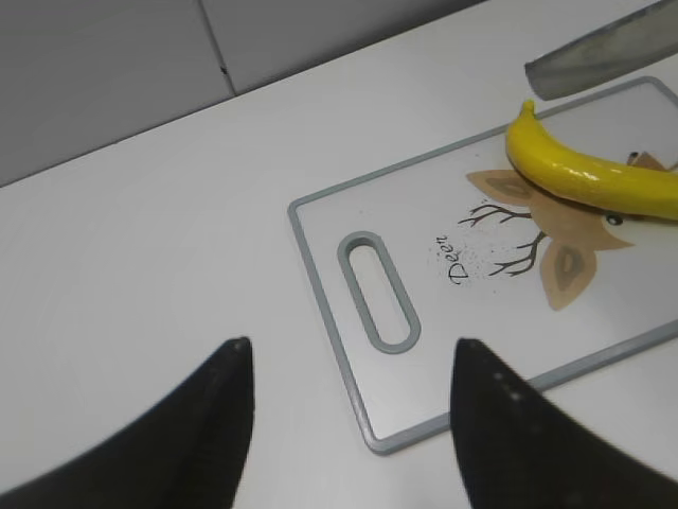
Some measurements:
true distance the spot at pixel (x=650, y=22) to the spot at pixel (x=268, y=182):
415 millimetres
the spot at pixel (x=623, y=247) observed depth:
394 millimetres
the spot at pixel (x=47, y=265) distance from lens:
480 millimetres
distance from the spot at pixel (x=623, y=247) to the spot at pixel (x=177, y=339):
351 millimetres
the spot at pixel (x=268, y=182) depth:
493 millimetres
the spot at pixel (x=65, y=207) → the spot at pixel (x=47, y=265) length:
67 millimetres
